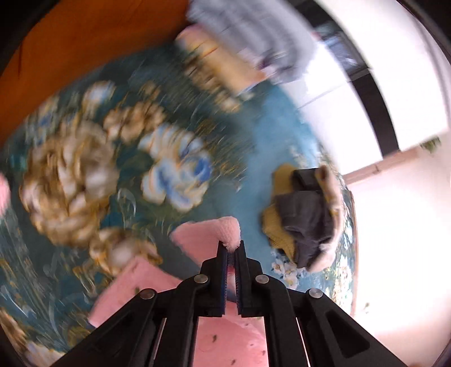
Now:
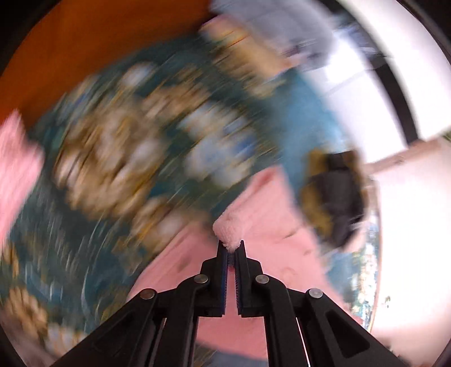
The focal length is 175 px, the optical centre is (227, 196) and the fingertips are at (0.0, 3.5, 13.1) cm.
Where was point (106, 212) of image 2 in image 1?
[67, 237]
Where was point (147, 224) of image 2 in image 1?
[102, 251]
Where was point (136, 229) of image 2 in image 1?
[92, 255]
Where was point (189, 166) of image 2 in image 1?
[148, 189]
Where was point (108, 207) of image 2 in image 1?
[68, 231]
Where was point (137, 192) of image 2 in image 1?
[94, 217]
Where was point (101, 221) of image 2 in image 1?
[63, 245]
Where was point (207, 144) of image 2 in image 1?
[167, 164]
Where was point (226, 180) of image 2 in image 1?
[185, 203]
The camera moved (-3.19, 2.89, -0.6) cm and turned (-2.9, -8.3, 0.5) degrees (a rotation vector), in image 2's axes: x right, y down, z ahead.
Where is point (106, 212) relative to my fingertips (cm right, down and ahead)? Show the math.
Same point in image 1: (67, 237)
Lens distortion: too large to triangulate
Estimated depth ~ 22.3 cm
Right of the camera ~ -18.7 cm
Down from the camera ~ 2.5 cm
Offset = (right, down, depth) - fingertips = (-18.7, 2.5, 22.3) - (0.0, 3.5, 13.1) = (-18.7, -1.0, 9.2) cm
Between the fingers? no
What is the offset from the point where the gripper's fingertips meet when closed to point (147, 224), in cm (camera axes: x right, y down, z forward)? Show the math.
Same point in image 1: (102, 251)
Lens distortion: too large to triangulate
Estimated depth ~ 25.5 cm
Right of the camera ~ -12.8 cm
Down from the camera ~ 4.5 cm
Offset = (right, down, depth) - fingertips = (-12.8, 4.5, 25.5) - (0.0, 3.5, 13.1) = (-12.8, 1.0, 12.4) cm
Between the fingers? no
